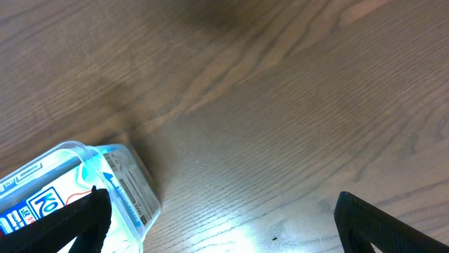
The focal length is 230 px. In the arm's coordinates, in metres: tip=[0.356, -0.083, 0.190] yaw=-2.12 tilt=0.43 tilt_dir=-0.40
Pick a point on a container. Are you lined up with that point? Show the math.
Container: at (39, 182)
Going straight down, the gripper lands at: (233, 152)
Gap right in the image ≈ -0.239 m
Gap up in the image ≈ -0.037 m
Image right, in the arm's axes = (cos(yaw), sin(yaw)) = (cos(-2.12), sin(-2.12)) = (-0.522, -0.853)
Image up, in the arm's axes = (-sin(yaw), cos(yaw)) = (0.853, -0.522)
Move = gap right × image right + gap up × image up = -0.239 × (-0.522, -0.853) + (-0.037) × (0.853, -0.522) = (0.093, 0.223) m
Target = tip + move = (0.356, -0.083) + (0.093, 0.223) = (0.449, 0.140) m
Distance to move = √(0.093² + 0.223²) = 0.242 m
Lined up (within 0.02 m)? 0.242 ≥ 0.02, so no
